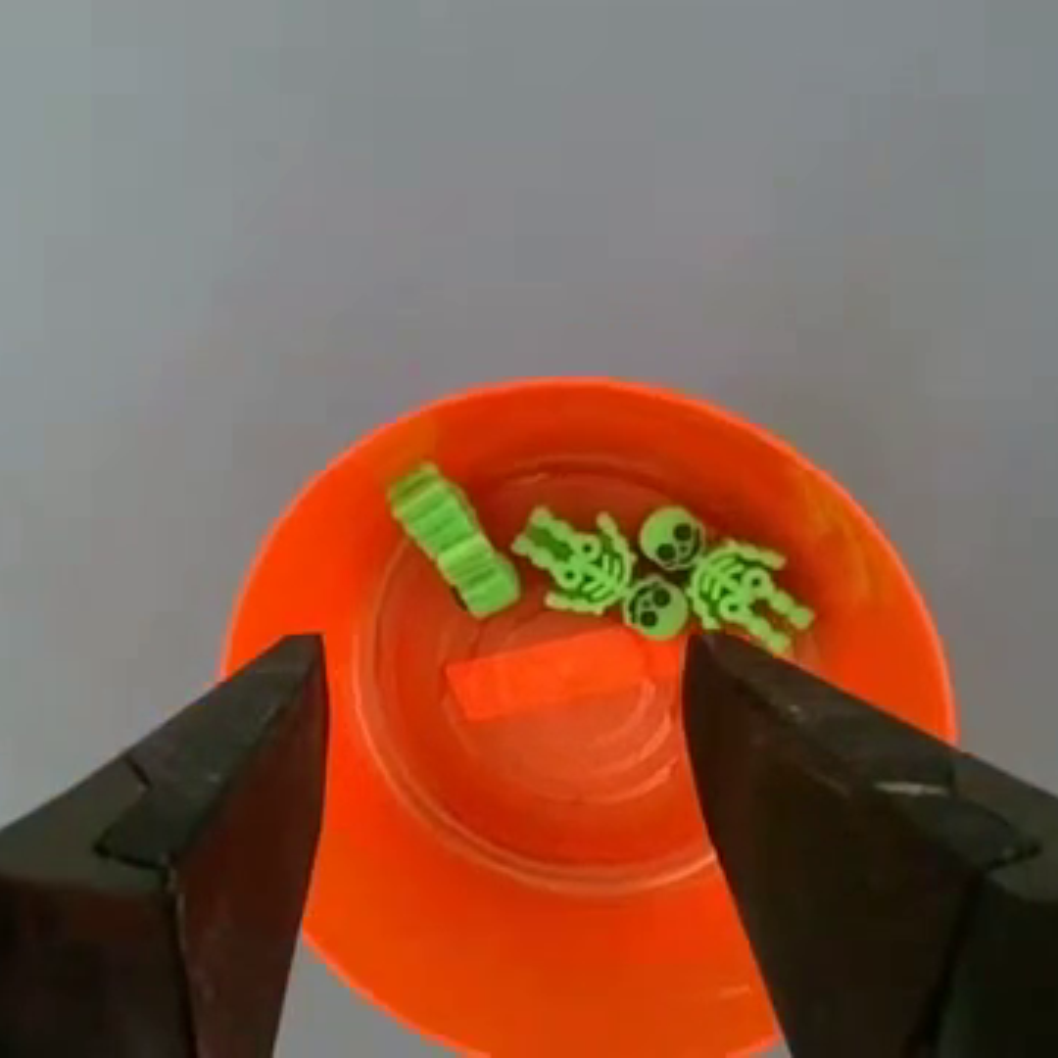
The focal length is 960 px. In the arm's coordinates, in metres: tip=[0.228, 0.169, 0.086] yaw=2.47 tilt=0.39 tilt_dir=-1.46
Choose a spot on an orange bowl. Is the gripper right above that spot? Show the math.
Orange bowl: pixel (598, 706)
Going straight down, the gripper lands at: (581, 587)
Gap right in the picture ≈ 0.003 m
Gap up in the picture ≈ -0.026 m
Picture right, in the arm's axes = (cos(yaw), sin(yaw)) = (cos(2.47), sin(2.47)) = (-0.783, 0.622)
Picture up, in the arm's axes = (-sin(yaw), cos(yaw)) = (-0.622, -0.783)
Move = gap right * picture right + gap up * picture up = 0.003 * (-0.783, 0.622) + (-0.026) * (-0.622, -0.783) = (0.014, 0.022) m
Target = tip + move = (0.228, 0.169) + (0.014, 0.022) = (0.242, 0.191) m
Length of the move = sqrt(0.014^2 + 0.022^2) = 0.026 m
Lined up (within 0.02 m)? 0.026 >= 0.02, so no
